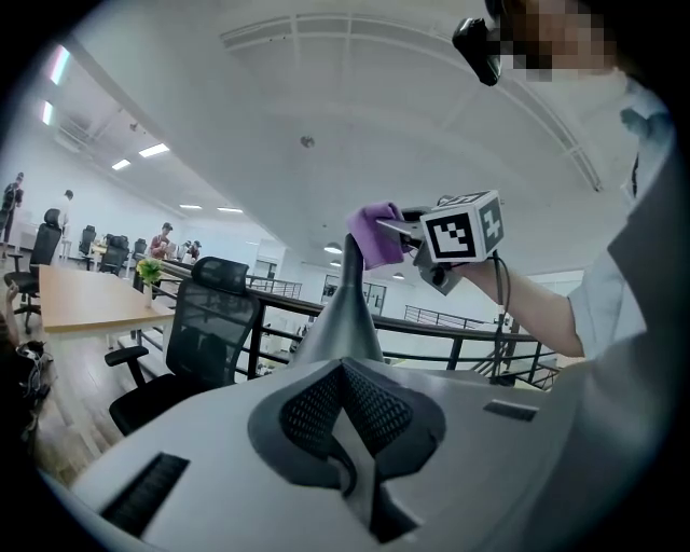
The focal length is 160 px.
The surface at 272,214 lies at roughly 11 ft from the camera.
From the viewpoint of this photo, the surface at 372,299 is 25 ft away.
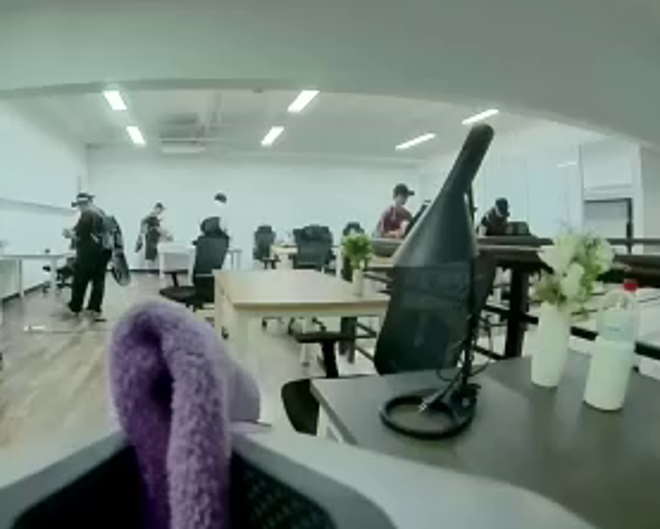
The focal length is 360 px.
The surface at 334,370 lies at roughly 5 ft from the camera.
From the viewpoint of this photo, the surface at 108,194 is 15 ft away.
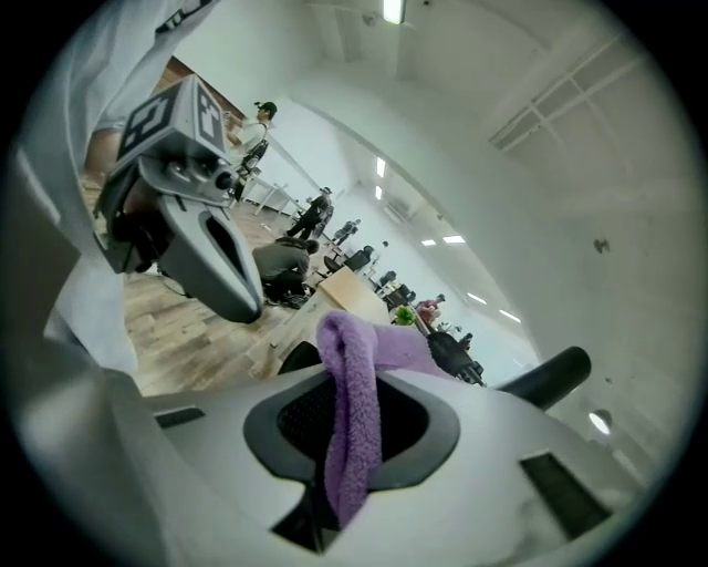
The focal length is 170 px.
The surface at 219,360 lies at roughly 3 ft from the camera.
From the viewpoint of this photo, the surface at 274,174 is 10 ft away.
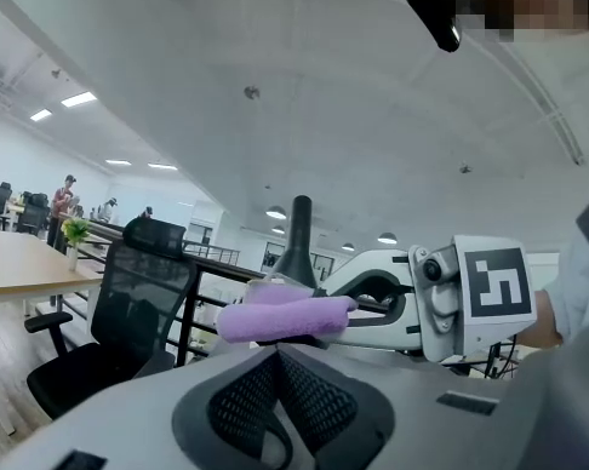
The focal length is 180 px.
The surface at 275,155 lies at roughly 12 ft from the camera.
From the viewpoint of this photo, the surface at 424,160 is 10 ft away.
